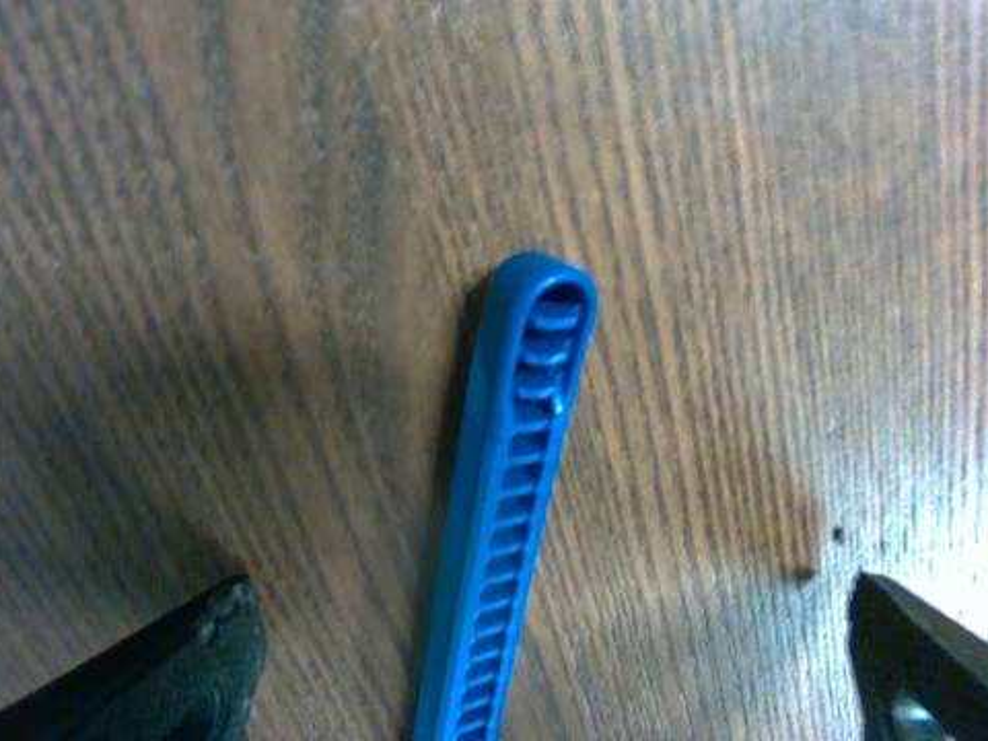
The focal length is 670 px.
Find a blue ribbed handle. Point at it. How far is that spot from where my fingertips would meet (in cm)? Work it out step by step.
Where the fingertips would meet: pixel (538, 613), depth ≈ 9.5 cm
Blue ribbed handle: pixel (538, 315), depth ≈ 7.3 cm
Forward = object depth − fingertip depth = 7.3 − 9.5 = -2.2 cm
Right of the fingertips ≈ 0.0 cm
Down from the fingertips ≈ -4.1 cm
Distance = √(forward² + right² + down²) = √((-2.2)² + 0.0² + (-4.1)²) = 4.7 cm
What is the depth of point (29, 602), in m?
0.095
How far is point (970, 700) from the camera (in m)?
0.068
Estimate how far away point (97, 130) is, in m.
0.074
